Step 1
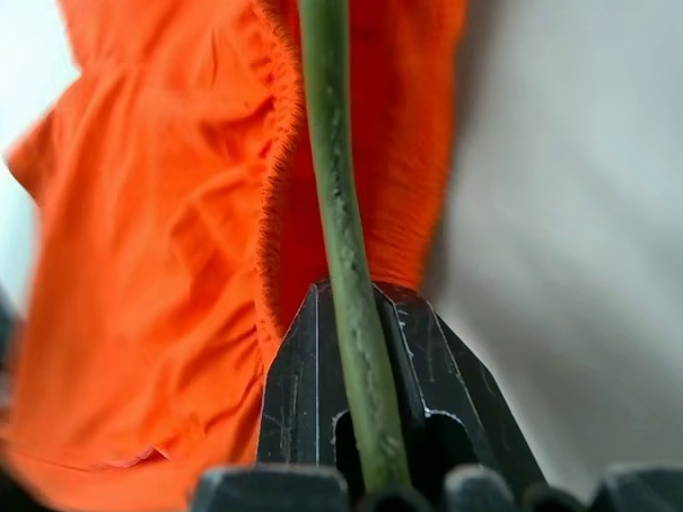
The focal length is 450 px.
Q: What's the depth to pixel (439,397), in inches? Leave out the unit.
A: 2.4
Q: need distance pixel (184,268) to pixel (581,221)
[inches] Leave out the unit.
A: 5.5
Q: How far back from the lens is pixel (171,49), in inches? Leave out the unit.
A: 8.5
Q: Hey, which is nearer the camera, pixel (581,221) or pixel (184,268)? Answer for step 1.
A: pixel (581,221)
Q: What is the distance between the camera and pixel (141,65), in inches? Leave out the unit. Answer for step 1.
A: 9.2
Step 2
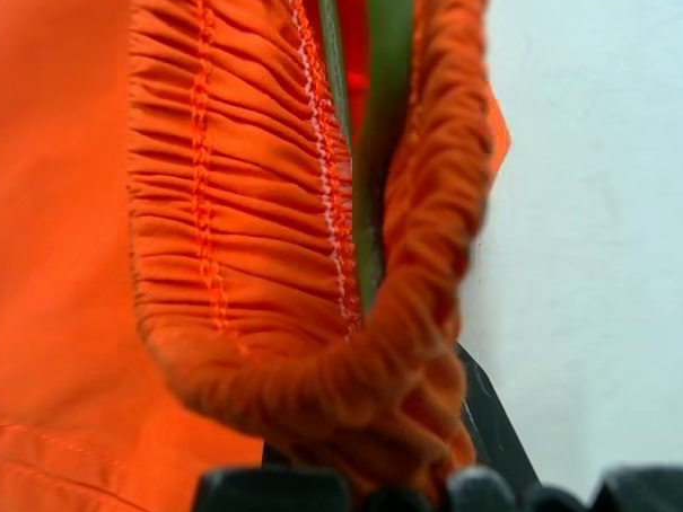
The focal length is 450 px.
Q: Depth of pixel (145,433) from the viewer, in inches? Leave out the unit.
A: 5.5
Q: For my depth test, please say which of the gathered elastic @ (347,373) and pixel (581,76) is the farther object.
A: pixel (581,76)
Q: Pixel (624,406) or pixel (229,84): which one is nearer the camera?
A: pixel (229,84)
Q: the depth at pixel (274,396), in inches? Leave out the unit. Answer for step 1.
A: 2.5
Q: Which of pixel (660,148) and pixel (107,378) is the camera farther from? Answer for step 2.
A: pixel (660,148)
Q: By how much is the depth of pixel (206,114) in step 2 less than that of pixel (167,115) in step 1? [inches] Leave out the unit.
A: 4.0
